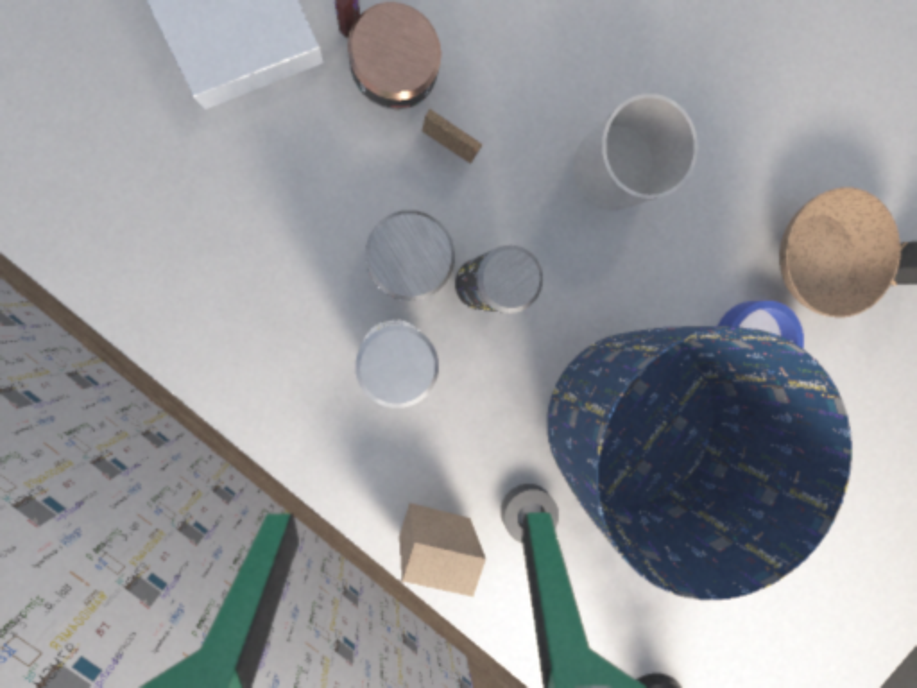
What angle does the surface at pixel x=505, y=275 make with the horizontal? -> 0°
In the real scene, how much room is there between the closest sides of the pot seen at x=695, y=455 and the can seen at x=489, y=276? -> 0.090 m
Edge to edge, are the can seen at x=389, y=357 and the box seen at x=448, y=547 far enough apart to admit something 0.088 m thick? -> yes
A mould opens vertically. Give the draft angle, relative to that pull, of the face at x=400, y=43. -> 90°
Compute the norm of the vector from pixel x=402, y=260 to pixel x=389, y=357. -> 0.120 m
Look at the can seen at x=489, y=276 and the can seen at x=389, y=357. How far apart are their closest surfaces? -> 0.052 m
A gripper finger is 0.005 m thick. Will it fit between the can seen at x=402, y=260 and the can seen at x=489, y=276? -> yes
